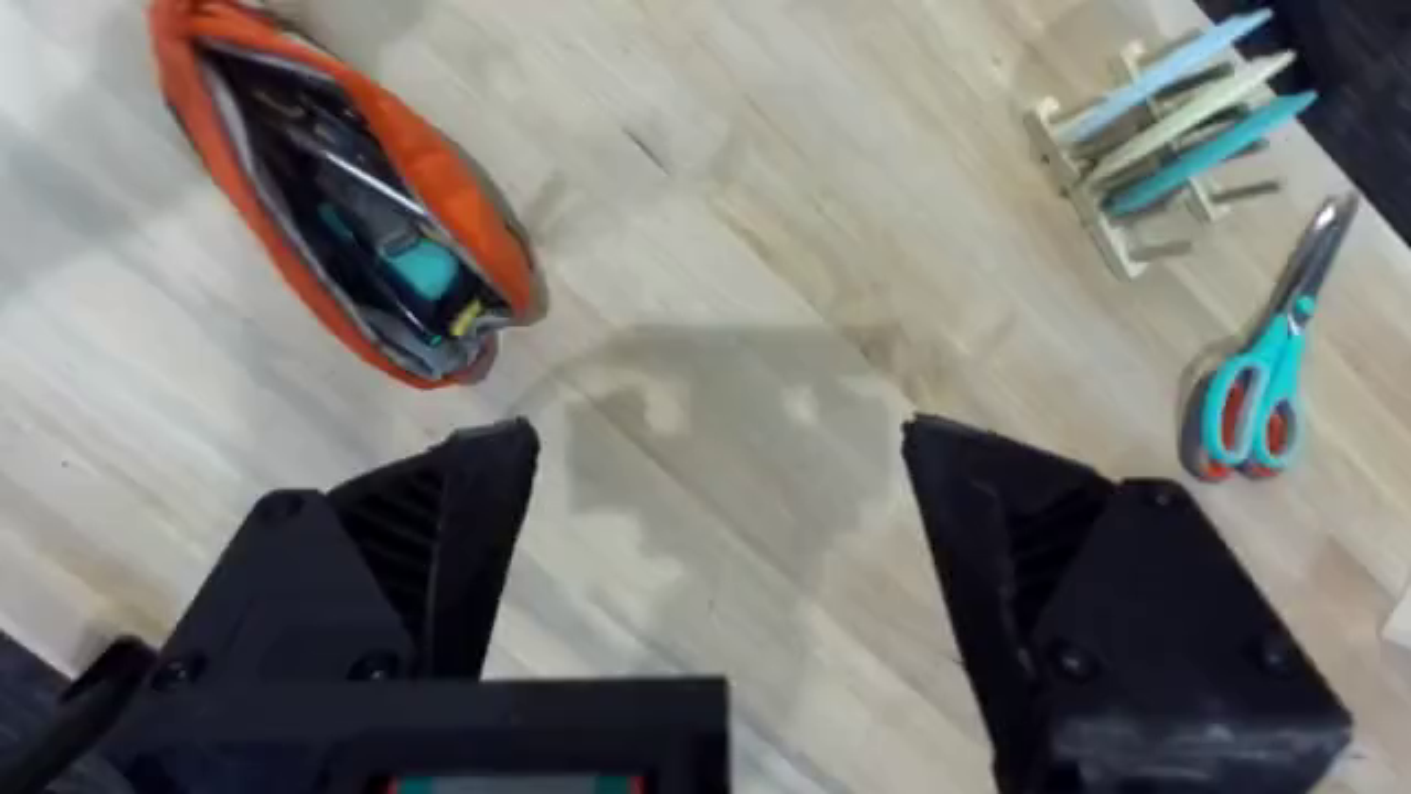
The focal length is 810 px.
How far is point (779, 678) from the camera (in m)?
0.514
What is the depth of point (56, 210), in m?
0.440
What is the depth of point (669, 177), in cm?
48.3
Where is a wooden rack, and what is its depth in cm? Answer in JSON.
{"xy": [1088, 204], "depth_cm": 50.4}
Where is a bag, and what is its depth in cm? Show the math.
Location: (263, 199)
Edges: (258, 238), (410, 110)
Size in pixels = sqrt((410 - 258)^2 + (238 - 110)^2) = 199 px
Physical size: about 9.2 cm
Distance from the camera = focal length * physical size / size in pixels = 810 * 9.2 / 199 = 37.4 cm
